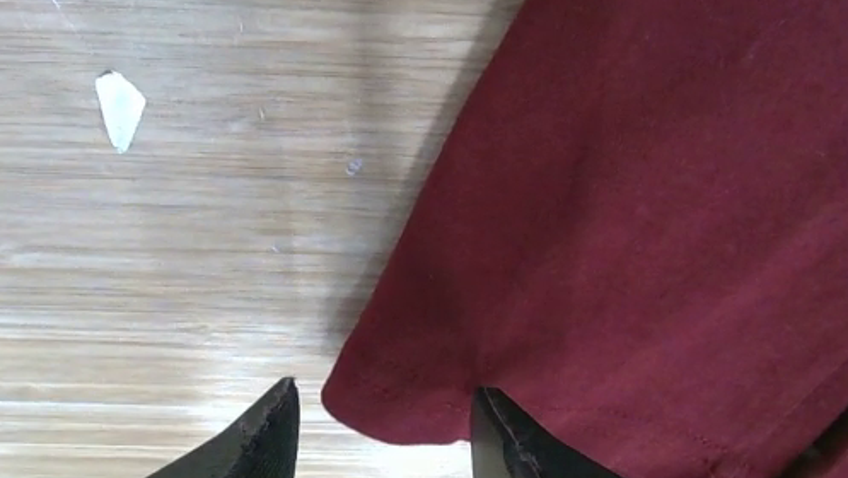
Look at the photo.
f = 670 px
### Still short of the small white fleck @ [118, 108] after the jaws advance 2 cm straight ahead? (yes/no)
Yes

